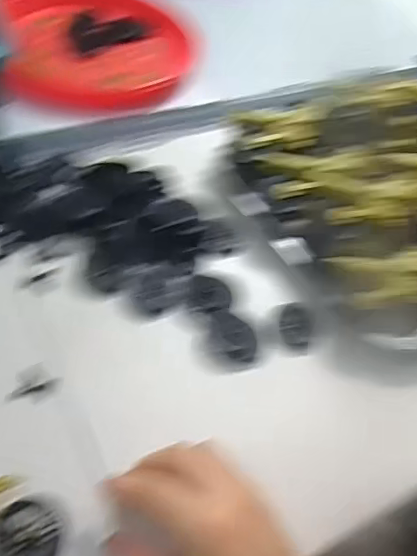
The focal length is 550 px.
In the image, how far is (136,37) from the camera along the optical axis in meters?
0.664

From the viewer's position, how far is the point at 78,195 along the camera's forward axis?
1.514ft

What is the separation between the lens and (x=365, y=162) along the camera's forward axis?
47.8 cm

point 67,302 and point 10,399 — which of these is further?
point 67,302

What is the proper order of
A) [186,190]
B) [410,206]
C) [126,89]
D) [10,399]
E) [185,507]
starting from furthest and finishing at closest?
[126,89], [186,190], [410,206], [10,399], [185,507]

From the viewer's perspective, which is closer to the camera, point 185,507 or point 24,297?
point 185,507

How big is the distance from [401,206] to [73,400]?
0.964 feet

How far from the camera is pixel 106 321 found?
41.4 centimetres

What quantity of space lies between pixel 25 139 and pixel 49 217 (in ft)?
0.427

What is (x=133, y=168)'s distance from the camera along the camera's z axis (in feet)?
1.627

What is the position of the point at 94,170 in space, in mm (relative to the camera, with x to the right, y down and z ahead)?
(-100, -94, 482)

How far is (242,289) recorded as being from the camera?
44.6 cm

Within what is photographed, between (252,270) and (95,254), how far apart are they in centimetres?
12.8

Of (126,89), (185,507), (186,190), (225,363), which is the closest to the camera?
(185,507)

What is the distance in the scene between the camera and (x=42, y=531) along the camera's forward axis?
0.308 m

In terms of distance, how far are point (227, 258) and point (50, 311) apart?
0.148 metres

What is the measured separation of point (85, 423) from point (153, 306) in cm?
10.3

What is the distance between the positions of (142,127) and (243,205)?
0.159 metres

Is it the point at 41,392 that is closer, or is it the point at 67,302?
the point at 41,392

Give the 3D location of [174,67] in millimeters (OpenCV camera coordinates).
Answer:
(-40, -250, 649)

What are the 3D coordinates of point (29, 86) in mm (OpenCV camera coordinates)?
(-189, -202, 579)

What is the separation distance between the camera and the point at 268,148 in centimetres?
49.2

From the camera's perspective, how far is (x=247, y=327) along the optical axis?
1.365 feet
